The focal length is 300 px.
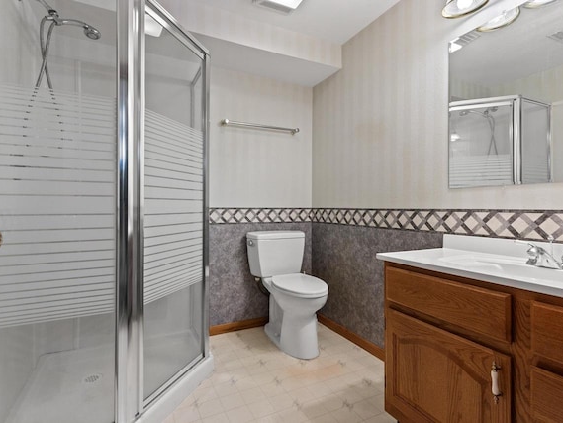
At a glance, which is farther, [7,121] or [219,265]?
[219,265]

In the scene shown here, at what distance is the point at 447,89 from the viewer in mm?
1631

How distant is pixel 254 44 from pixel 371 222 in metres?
1.49

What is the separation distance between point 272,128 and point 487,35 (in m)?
1.53

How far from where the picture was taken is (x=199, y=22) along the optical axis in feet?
6.29

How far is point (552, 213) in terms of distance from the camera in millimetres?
1239

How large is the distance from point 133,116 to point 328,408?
66.5 inches

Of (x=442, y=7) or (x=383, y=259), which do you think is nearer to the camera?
(x=383, y=259)

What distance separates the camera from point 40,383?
1.30 metres

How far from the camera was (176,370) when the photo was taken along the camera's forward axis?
162 centimetres

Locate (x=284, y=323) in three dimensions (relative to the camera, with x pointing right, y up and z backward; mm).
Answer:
(20, -792, -2112)

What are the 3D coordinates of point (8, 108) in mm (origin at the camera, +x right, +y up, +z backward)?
(-974, 366, -1045)

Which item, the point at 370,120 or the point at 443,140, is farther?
the point at 370,120

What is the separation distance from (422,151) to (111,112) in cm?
164

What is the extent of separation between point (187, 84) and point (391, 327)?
1.69m

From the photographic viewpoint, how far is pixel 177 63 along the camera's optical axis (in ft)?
5.49

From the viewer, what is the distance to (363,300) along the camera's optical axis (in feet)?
7.04

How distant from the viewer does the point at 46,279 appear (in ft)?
3.97

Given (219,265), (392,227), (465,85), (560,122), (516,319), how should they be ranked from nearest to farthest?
(516,319) → (560,122) → (465,85) → (392,227) → (219,265)

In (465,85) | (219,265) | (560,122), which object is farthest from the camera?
(219,265)

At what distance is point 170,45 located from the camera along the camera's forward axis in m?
1.59

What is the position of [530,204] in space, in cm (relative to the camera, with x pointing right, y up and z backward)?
(107, 3, -131)

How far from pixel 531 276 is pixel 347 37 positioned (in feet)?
6.56
